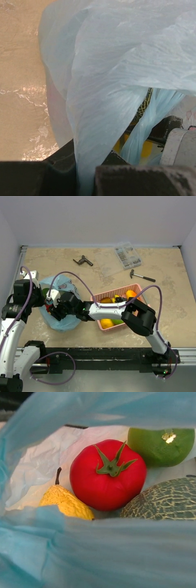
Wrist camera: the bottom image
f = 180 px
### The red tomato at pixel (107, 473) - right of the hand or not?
Yep

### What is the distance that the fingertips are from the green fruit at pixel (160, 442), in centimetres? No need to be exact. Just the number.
13

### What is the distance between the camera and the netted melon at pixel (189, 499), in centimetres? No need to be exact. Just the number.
12

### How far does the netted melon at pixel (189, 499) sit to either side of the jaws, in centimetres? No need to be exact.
8 right

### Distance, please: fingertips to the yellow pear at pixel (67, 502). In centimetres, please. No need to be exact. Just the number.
3

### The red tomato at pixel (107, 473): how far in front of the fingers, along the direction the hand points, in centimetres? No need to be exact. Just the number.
6

